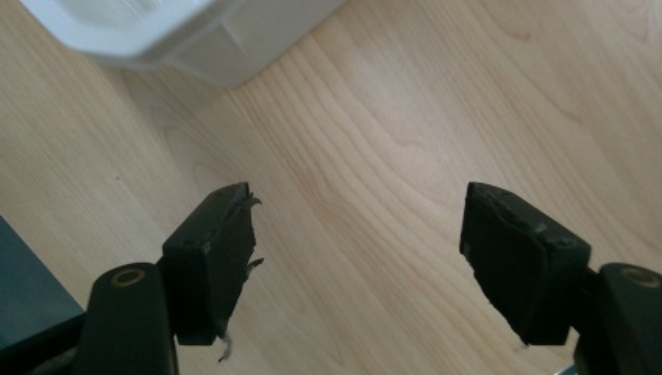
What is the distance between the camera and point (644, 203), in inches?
About 9.2 in
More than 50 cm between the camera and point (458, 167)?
No
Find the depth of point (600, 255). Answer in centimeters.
About 23.9 cm
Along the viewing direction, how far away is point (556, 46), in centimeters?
About 21.9 cm
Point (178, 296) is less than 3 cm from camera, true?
No
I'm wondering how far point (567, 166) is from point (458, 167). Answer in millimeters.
About 76 mm
